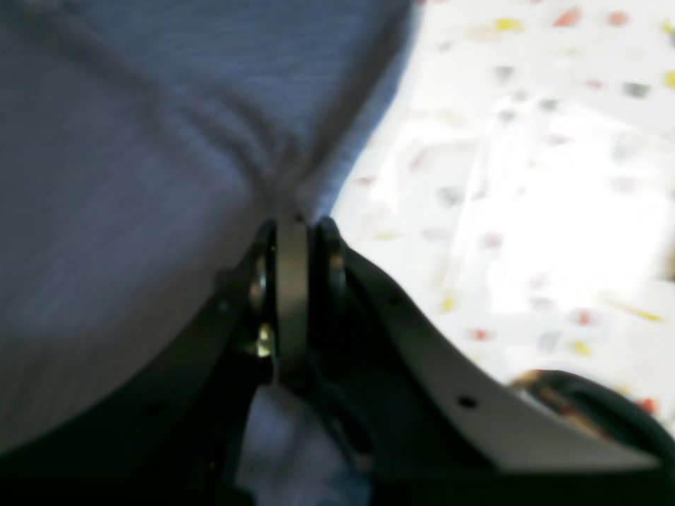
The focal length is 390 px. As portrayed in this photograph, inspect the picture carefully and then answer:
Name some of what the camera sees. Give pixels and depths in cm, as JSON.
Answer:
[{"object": "T-shirt", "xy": [31, 176], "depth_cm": 17.0}]

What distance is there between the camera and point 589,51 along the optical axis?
190mm

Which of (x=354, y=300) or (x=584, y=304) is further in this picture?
(x=584, y=304)

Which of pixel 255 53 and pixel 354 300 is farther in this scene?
pixel 255 53

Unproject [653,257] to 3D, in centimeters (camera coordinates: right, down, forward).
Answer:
(14.2, 0.2, 18.5)

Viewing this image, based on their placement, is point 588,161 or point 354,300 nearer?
point 354,300

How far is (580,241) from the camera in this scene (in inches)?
7.25

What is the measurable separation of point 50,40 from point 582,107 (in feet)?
0.833

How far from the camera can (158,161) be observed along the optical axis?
6.65 inches

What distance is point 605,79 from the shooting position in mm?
189

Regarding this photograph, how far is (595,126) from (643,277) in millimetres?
72

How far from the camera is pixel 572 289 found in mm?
183

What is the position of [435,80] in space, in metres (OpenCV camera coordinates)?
(0.045, -0.081, 0.185)

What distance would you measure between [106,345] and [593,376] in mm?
219

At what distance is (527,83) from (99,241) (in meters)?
0.213

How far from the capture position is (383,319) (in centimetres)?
7.6

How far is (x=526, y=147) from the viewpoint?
0.186 metres

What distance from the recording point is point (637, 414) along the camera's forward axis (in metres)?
0.167
